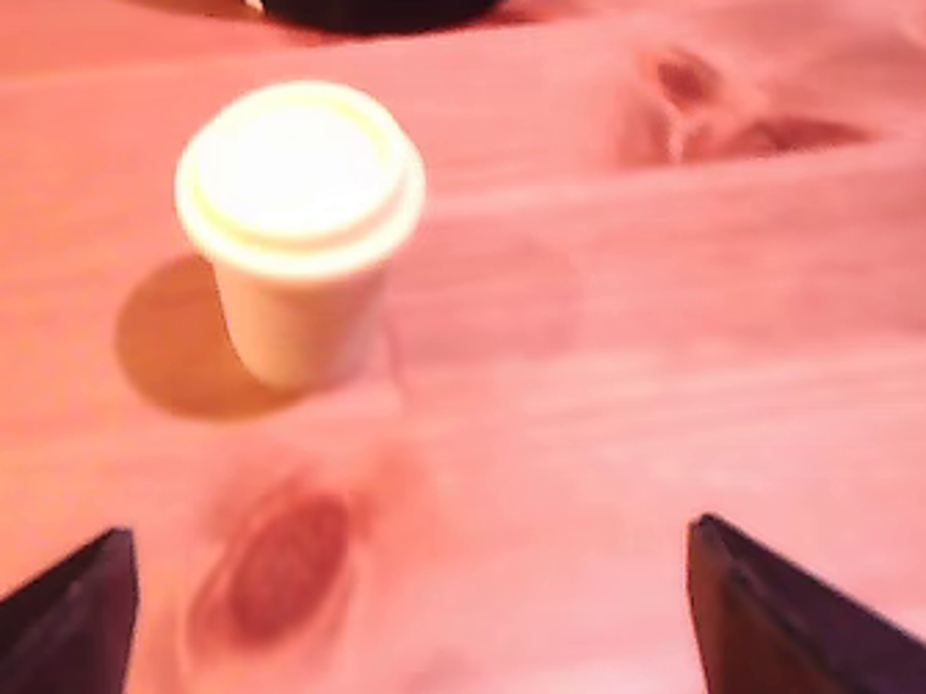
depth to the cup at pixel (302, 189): 0.174m.
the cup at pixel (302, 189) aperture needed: 0.033m.
